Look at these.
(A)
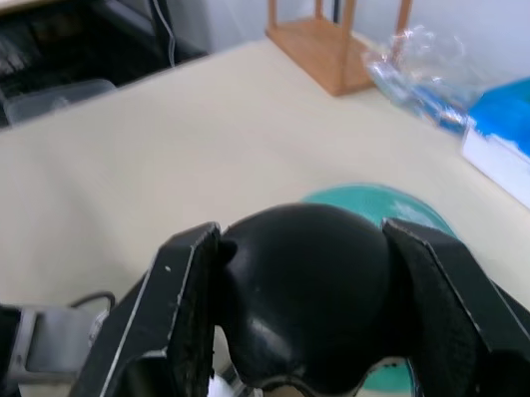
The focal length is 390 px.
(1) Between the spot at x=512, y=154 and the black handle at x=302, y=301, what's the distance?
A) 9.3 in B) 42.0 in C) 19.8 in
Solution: C)
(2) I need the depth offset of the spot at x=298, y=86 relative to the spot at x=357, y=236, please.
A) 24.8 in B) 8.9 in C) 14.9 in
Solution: A)
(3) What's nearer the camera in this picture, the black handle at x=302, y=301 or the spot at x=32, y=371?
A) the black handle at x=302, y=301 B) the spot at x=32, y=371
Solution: A)
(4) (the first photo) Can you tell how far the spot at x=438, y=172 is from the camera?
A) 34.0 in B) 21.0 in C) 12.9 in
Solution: B)
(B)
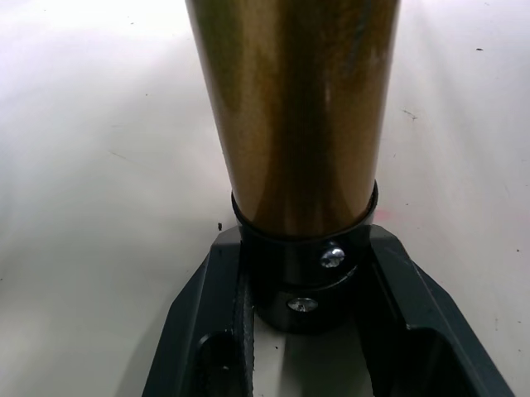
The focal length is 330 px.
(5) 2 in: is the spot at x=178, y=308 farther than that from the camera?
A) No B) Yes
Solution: B)
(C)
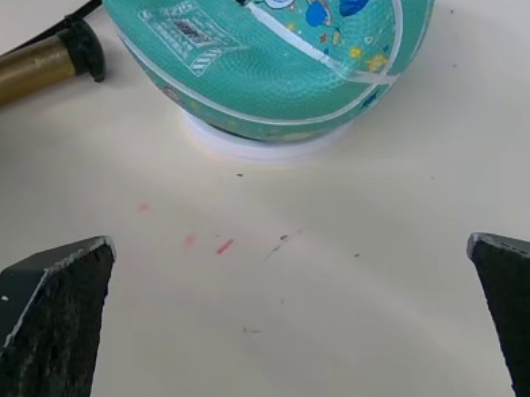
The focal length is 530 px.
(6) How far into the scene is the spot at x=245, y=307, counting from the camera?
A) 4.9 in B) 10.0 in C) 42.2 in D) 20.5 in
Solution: B)
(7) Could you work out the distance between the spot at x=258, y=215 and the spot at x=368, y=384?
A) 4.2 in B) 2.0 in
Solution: A)
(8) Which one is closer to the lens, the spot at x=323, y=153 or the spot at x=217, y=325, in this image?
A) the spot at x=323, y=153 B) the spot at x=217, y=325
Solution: B)
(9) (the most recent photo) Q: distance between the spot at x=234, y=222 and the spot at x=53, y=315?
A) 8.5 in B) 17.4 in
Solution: A)
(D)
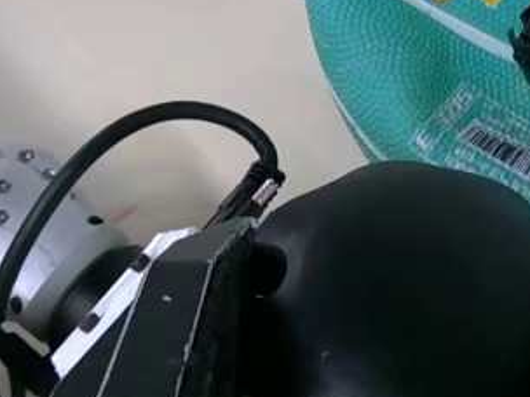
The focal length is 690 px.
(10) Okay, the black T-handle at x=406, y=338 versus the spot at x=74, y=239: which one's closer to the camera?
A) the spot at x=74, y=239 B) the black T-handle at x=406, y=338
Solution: B)
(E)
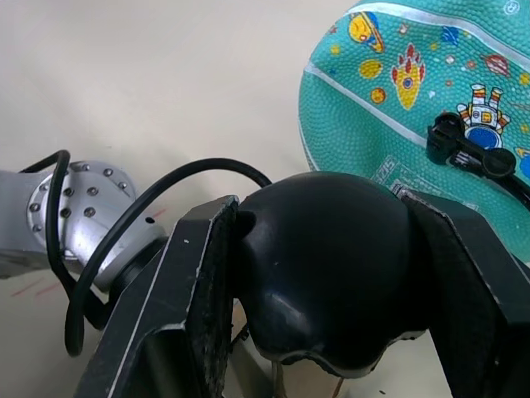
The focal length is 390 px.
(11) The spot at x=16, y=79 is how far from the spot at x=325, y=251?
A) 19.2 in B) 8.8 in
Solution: A)
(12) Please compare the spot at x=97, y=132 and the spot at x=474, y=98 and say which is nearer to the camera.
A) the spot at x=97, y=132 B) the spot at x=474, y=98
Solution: B)
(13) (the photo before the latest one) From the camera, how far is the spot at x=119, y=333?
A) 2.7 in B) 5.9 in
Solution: A)
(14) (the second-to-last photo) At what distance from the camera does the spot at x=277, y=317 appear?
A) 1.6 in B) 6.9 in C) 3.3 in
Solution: C)
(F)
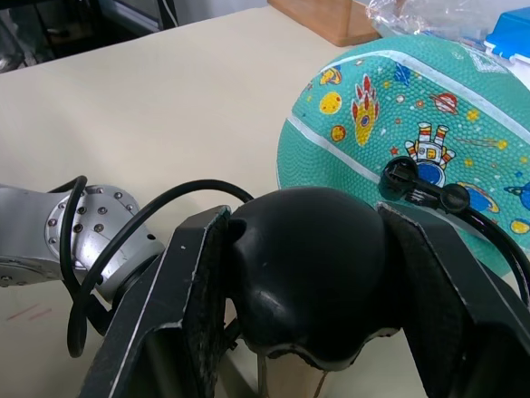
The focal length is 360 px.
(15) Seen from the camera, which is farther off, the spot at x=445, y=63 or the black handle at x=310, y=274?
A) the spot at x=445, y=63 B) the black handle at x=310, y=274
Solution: A)
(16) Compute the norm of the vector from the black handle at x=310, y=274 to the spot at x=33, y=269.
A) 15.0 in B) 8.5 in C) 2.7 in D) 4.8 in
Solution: B)
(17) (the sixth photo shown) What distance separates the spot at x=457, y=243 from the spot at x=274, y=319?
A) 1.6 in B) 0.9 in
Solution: A)
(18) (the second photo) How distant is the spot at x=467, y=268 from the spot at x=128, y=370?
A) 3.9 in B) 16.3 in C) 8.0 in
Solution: A)
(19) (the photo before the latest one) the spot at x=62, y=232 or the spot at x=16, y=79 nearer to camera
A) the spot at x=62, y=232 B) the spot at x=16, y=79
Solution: A)
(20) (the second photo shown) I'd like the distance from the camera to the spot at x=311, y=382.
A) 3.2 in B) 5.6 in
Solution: A)
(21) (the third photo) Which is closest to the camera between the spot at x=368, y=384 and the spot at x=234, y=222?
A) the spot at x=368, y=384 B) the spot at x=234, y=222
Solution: A)
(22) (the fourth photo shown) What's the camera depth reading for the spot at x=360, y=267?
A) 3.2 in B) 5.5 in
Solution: A)
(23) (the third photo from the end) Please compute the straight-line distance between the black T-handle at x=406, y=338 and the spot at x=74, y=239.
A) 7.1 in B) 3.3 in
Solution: A)
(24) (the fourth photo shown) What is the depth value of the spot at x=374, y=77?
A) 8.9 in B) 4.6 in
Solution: A)
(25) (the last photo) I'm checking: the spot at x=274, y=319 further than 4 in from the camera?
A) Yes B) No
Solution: B)
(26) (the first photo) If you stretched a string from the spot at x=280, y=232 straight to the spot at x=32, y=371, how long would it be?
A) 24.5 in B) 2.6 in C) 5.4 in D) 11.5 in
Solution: D)
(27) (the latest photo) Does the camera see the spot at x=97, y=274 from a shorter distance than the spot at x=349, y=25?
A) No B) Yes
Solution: B)
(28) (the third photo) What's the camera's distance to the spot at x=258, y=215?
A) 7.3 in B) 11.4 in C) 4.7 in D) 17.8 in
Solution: B)
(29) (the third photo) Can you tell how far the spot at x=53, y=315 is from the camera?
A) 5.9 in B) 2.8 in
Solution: B)
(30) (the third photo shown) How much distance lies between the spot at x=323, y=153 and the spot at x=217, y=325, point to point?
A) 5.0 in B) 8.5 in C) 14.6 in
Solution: A)
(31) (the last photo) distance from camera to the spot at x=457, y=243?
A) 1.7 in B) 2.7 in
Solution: B)
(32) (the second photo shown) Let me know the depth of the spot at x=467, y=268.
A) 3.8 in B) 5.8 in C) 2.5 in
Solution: A)
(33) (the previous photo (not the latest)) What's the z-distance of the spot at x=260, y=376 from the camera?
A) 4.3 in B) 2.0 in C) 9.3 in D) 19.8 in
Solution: C)
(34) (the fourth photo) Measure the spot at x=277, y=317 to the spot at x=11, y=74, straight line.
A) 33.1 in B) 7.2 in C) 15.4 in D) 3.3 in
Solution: C)
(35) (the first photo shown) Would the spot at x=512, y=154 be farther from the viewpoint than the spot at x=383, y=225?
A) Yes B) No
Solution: A)
